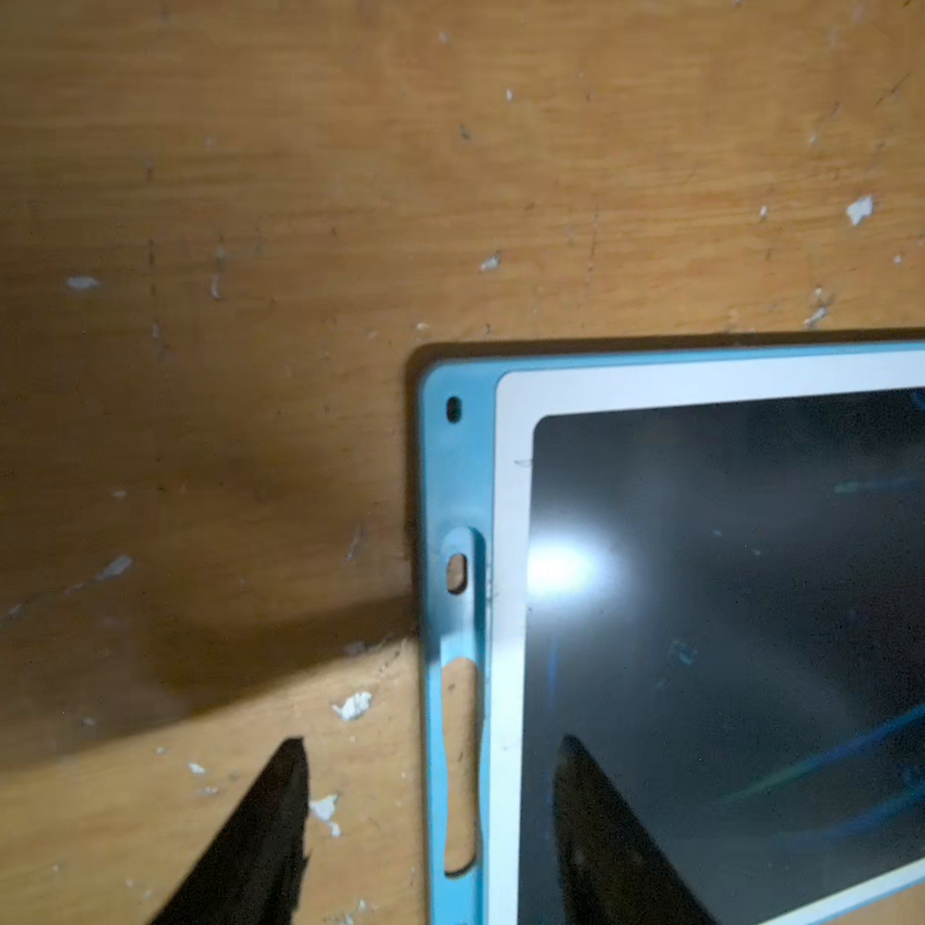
Question: Check the distance from my fingertips to the white tablet at (805, 556). (Unit: millimetres) Answer in JSON.
Answer: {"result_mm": 118}

